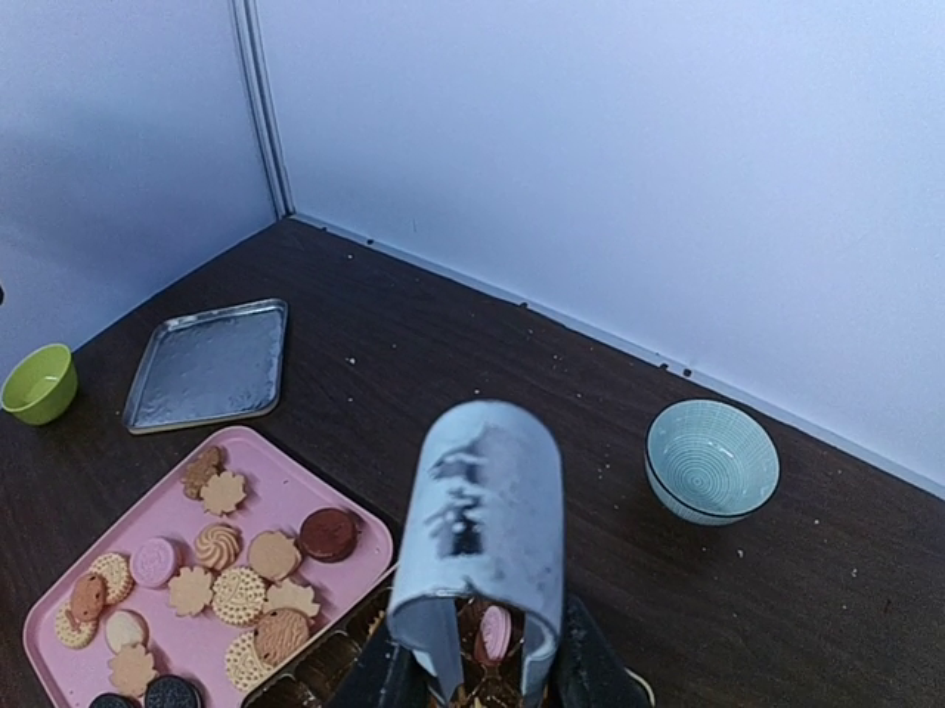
<question>Want the pink cookie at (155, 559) farther from the image centre? Push it from which side, left or right?
[A] left [B] right</question>
<answer>B</answer>
<question>Would a sideways shift to the camera's left take the gripper toward or away from the pink cookie?
[A] away from [B] toward</question>
<answer>B</answer>
